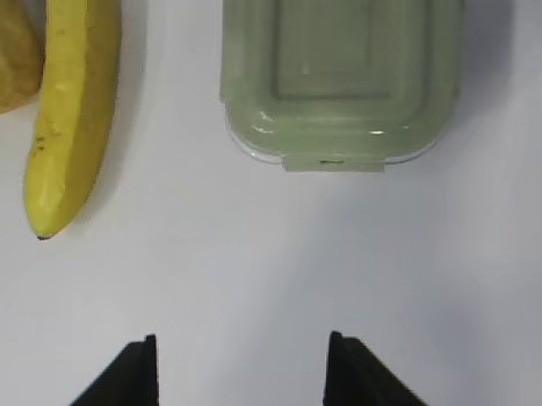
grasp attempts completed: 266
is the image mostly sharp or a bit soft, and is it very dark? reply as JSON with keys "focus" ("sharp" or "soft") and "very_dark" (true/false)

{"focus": "soft", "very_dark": false}

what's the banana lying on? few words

a white surface

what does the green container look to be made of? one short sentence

It looks like it's made of plastic.

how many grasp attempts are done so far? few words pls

266 grasp attempts

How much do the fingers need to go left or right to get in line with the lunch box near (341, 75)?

right by 4.8 centimetres

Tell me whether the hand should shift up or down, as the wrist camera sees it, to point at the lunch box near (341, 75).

up

